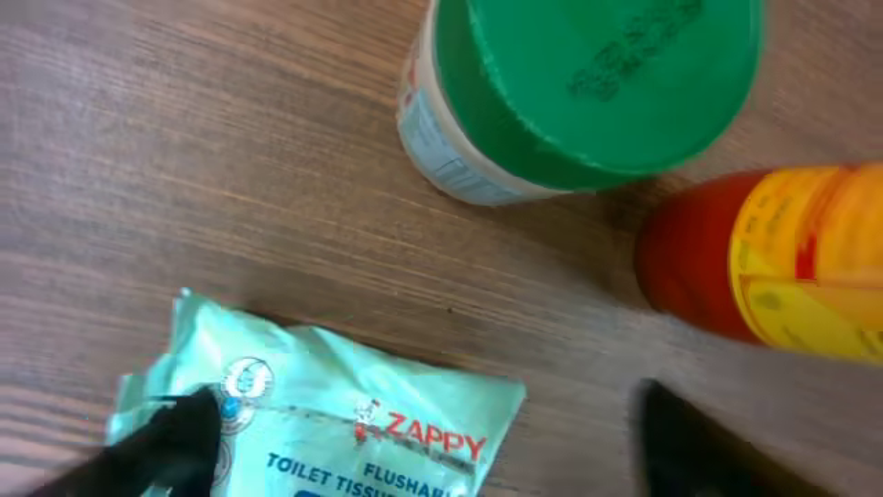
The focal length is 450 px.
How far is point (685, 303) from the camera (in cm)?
15.9
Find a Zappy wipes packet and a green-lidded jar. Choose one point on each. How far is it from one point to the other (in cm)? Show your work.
Zappy wipes packet: pixel (360, 423), depth: about 13.5 cm
Green-lidded jar: pixel (569, 94), depth: about 8.6 cm
Offset across the image: about 9.6 cm
Depth offset = 13.5 - 8.6 = 4.9 cm
Distance = sqrt(offset across the image^2 + depth offset^2) = sqrt(9.6^2 + 4.9^2) = 10.8 cm
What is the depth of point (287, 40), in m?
0.15
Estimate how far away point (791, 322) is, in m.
0.12
